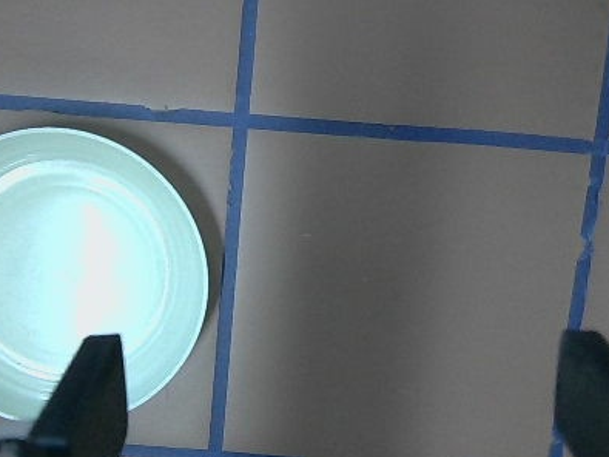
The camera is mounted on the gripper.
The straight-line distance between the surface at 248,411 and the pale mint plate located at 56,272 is 16.3 cm.
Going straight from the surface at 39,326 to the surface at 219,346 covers 12.2 cm.
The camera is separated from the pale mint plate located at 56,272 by 48.2 cm.
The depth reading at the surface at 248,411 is 51.1 cm.
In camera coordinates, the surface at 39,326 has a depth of 48.8 cm.
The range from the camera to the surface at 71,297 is 48.5 cm.
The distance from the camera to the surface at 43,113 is 46.4 cm.
